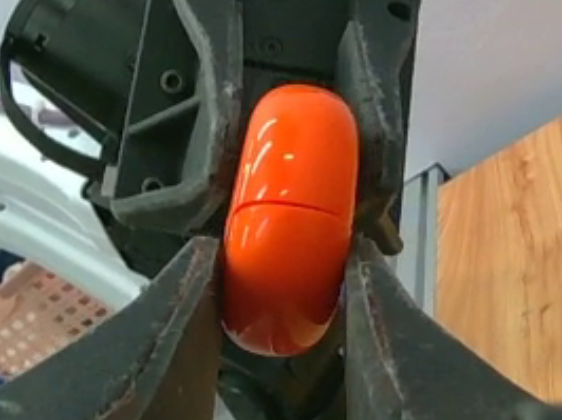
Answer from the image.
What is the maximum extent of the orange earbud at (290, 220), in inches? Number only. 1.8
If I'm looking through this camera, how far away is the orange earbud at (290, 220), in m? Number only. 0.129
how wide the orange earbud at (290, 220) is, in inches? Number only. 0.8
